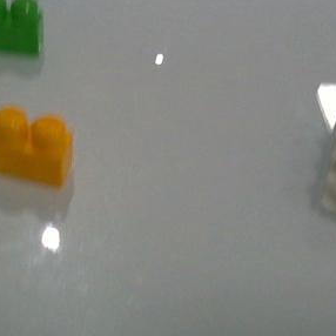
what is distance of the yellow block near column 32, row 145 to the camera
[a] 94 centimeters [b] 58 centimeters [c] 36 centimeters [d] 22 centimeters
Answer: c
distance camera the spot at column 98, row 161
[a] 9 centimeters [b] 19 centimeters [c] 42 centimeters
Answer: c
Camera-to-spot at column 32, row 236 range?
[a] 36 centimeters [b] 75 centimeters
Answer: a
depth of the spot at column 209, row 84
[a] 510 centimeters [b] 111 centimeters [c] 238 centimeters [d] 52 centimeters
Answer: d
I want to know how far the spot at column 89, row 263 is from the camera.
[a] 35 centimeters [b] 23 centimeters
Answer: a
